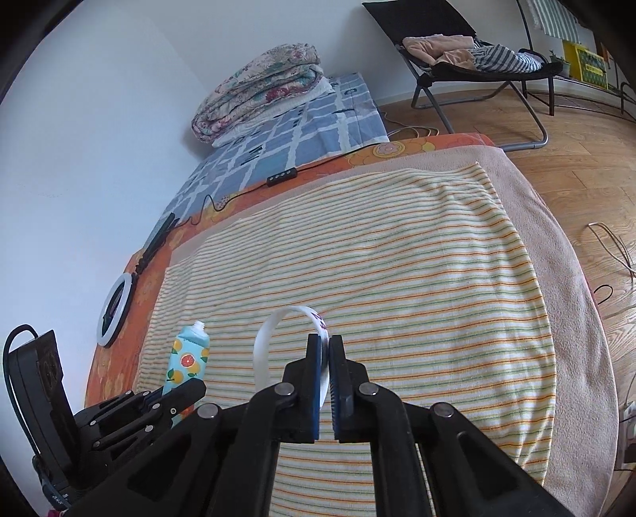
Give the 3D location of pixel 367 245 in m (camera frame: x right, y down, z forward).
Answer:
(0.053, -0.035, 0.269)

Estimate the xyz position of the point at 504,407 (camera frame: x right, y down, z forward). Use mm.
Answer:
(143, 102, 128)

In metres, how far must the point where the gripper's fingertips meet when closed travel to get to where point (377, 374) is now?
0.09

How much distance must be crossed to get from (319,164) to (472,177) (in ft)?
0.97

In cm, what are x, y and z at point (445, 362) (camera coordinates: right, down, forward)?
(10.4, 7.1, 17.4)

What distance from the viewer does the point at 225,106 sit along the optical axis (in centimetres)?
94.1

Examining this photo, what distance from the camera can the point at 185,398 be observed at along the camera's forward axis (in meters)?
0.15

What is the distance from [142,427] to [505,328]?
0.28 meters

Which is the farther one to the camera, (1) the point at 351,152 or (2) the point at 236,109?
(2) the point at 236,109

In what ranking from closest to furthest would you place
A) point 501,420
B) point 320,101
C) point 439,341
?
point 501,420 → point 439,341 → point 320,101

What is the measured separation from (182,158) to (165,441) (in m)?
1.44

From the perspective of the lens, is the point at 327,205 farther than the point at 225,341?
Yes

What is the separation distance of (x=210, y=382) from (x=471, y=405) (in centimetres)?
27.7

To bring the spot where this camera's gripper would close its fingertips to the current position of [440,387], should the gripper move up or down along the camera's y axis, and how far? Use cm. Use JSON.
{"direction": "down", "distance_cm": 5.2}

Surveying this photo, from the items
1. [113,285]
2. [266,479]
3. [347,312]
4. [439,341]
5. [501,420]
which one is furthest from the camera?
[113,285]

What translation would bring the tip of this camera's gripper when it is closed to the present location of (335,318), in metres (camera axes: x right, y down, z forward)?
(0.014, 0.004, 0.106)

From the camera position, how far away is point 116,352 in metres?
0.45

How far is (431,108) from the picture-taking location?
3.484 ft

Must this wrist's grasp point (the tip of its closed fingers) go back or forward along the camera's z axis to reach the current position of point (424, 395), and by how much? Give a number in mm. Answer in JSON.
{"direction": "forward", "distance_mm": 37}

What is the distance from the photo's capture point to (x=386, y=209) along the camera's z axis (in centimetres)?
28.4

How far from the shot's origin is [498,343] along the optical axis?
0.520 ft

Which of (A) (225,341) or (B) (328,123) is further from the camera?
(B) (328,123)

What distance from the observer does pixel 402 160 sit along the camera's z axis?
0.33m

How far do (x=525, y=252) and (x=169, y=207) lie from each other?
1224mm

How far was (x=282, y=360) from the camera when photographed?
0.775ft

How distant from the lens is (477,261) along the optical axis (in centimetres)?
20.6
